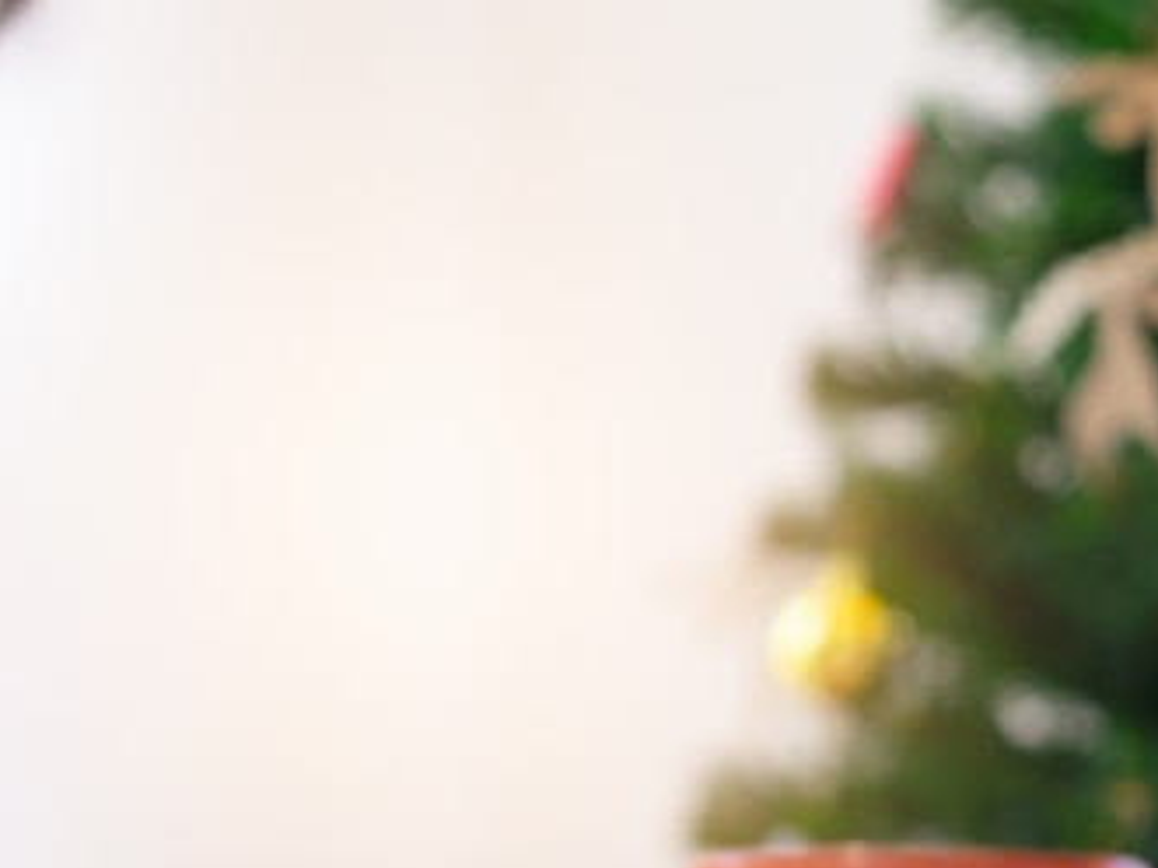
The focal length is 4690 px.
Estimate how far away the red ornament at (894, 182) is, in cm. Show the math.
Opposite edges: (915, 122), (866, 239)
Physical span ≈ 5.8 cm
Span in pixels = √((915 − 866)² + (239 − 122)²) = 127 px
Depth = focal length × physical span ÷ span in pixels = 4690 × 5.8 ÷ 127 = 214.2 cm
